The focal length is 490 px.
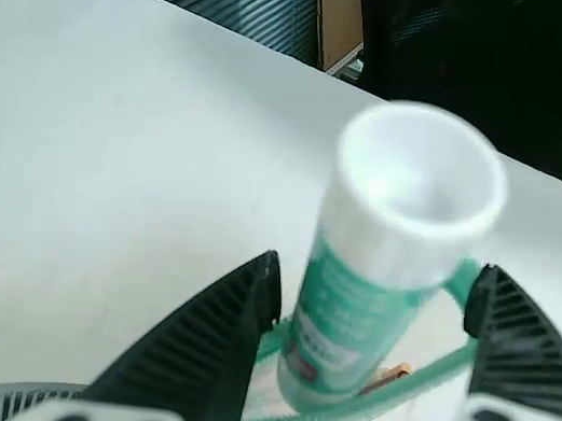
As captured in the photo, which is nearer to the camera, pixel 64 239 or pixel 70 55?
pixel 64 239

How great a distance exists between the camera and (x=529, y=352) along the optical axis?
0.09 meters

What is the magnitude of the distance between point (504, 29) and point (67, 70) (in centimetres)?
42.3

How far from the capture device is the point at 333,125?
0.46 meters

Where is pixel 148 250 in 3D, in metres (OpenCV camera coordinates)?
(-0.099, 0.030, 0.374)

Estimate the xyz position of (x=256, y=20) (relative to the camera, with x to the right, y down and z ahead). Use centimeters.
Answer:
(-5.8, -44.5, 113.6)

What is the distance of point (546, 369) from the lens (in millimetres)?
87

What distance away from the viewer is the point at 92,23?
0.55 m

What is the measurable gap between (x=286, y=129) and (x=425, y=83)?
20.5cm

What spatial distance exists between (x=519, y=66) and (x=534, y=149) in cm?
10.4

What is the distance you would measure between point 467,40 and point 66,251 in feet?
1.34

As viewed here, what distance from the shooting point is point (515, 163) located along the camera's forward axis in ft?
1.42

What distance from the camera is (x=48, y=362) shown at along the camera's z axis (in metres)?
0.32

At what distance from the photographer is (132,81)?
1.618 feet

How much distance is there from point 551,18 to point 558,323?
0.805ft

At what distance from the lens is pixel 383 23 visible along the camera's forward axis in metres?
0.55

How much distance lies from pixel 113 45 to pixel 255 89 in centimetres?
16.5

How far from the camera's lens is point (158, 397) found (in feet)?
0.29

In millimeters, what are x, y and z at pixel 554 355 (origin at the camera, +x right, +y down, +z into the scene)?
(52, 28, 90)
